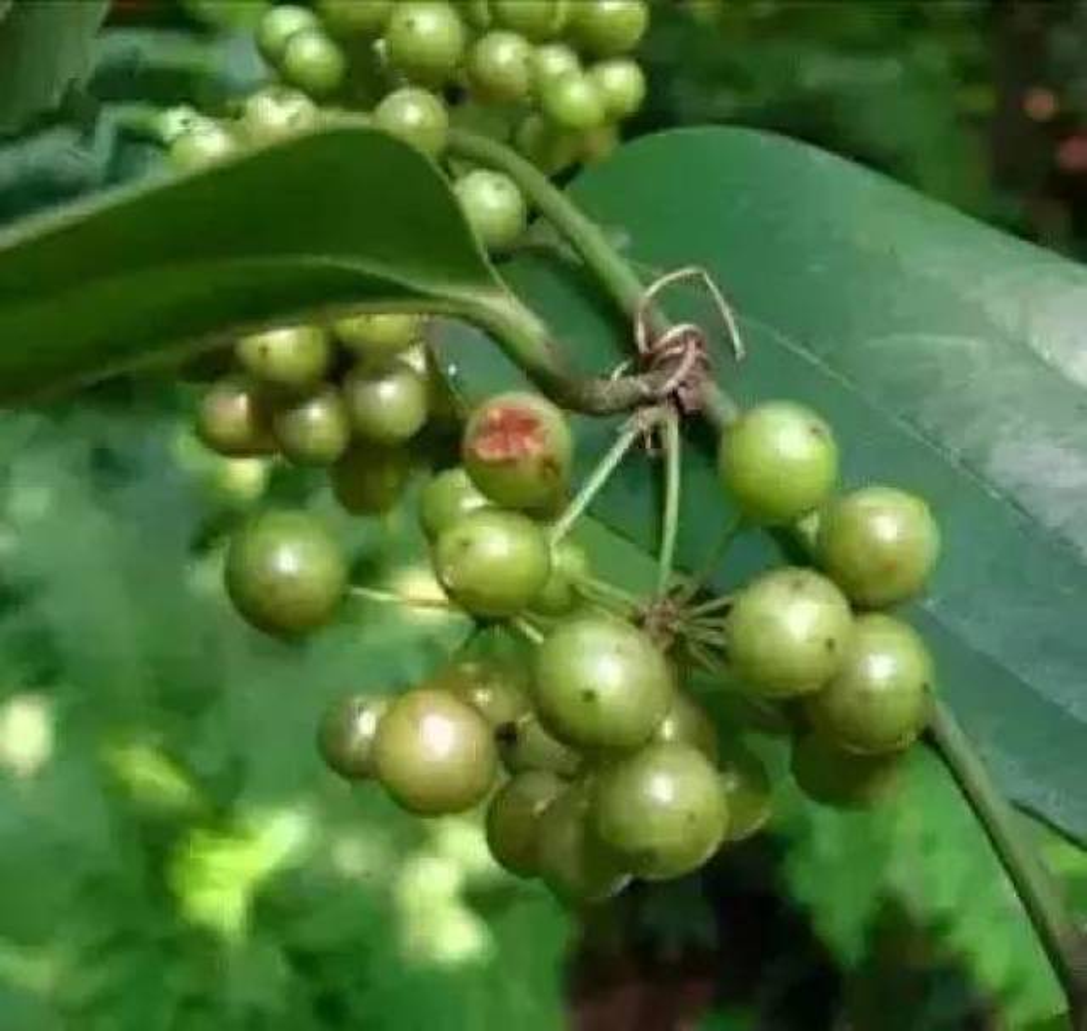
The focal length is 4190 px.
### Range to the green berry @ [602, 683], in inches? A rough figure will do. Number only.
11

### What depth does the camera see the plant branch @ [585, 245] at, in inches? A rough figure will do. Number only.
12

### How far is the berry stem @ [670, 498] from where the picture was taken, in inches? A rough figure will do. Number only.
11

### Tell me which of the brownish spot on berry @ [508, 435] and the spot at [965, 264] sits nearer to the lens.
brownish spot on berry @ [508, 435]

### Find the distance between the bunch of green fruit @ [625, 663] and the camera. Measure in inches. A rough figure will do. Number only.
11

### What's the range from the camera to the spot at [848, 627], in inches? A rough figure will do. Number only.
11

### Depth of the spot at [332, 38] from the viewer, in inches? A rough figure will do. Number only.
14

